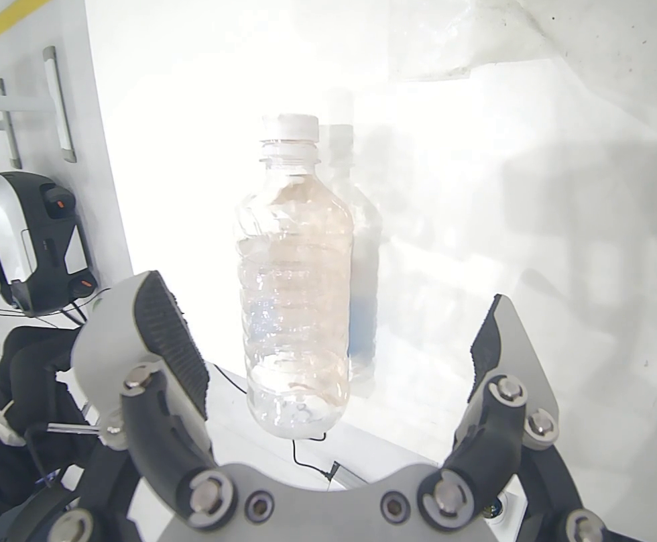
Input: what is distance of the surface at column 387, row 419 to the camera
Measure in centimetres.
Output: 22.3 centimetres
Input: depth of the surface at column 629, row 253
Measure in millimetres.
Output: 130 millimetres
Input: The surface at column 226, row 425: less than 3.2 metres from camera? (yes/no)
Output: Yes
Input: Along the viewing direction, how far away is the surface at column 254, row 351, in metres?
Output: 0.184 metres
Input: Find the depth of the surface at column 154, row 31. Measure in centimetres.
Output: 22.5 centimetres
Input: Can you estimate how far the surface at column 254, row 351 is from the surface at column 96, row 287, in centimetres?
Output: 189.9 centimetres
